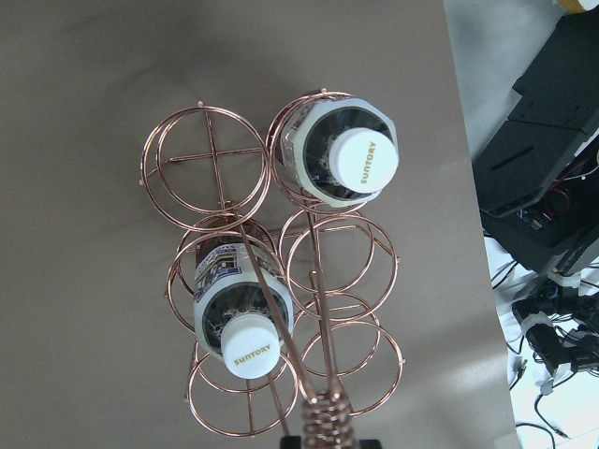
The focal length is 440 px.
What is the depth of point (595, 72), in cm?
43.3
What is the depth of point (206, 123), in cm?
39.8
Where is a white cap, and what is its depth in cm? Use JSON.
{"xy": [365, 156], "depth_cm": 23.6}
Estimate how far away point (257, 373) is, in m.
0.25
